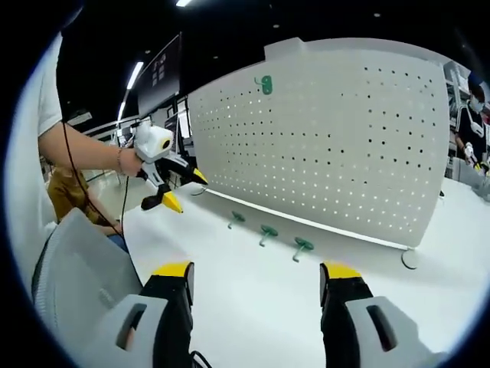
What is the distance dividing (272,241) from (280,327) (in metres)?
0.19

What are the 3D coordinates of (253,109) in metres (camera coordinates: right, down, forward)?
(-0.001, -0.184, 0.344)

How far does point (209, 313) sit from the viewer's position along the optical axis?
181mm

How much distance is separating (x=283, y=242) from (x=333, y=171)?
0.574 feet

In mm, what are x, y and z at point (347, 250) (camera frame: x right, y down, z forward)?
(186, 122, 267)

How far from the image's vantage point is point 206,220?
1.379ft

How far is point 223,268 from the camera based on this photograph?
0.874 feet

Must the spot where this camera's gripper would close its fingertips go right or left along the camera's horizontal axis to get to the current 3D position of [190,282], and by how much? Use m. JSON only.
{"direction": "left", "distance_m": 0.052}

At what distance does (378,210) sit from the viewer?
0.24 metres

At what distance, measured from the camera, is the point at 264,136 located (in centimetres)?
35.7

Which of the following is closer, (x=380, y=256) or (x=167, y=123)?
(x=380, y=256)

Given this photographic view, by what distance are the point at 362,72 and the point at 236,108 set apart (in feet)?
1.00

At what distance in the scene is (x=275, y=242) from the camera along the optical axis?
1.059ft

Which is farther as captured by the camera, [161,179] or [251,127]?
[251,127]

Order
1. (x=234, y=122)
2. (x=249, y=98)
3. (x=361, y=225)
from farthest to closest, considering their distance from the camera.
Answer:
1. (x=234, y=122)
2. (x=249, y=98)
3. (x=361, y=225)

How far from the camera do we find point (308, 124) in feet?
0.92

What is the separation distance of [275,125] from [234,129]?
129mm

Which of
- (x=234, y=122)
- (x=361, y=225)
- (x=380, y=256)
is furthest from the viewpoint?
(x=234, y=122)

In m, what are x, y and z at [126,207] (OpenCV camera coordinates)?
(-2.082, 0.304, 2.027)

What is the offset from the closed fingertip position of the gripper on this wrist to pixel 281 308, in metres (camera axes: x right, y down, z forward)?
(0.027, 0.117, 0.057)

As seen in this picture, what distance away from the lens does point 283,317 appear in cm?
16.9

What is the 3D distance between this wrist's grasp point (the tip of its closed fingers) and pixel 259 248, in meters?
0.20

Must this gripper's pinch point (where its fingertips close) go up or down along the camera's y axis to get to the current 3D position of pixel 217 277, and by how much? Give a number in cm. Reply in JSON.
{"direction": "down", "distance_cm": 9.9}

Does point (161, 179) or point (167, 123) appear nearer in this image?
point (161, 179)

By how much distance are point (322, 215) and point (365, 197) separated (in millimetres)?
107

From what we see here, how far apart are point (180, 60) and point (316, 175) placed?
740mm

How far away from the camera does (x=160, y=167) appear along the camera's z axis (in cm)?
33.4
